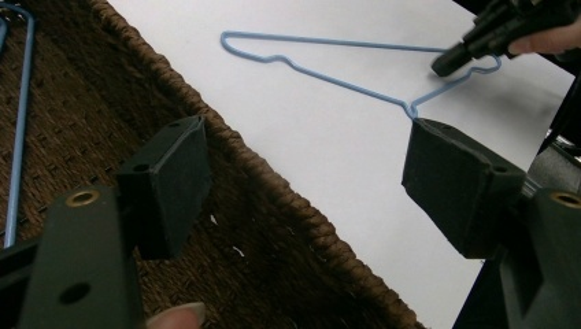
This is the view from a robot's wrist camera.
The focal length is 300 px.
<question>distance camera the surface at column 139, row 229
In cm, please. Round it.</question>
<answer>8</answer>
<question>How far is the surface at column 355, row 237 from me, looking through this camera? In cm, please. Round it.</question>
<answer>24</answer>
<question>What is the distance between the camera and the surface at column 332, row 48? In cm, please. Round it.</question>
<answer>36</answer>
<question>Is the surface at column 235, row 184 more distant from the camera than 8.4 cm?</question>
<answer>yes</answer>
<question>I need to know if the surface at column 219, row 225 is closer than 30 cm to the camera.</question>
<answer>yes</answer>
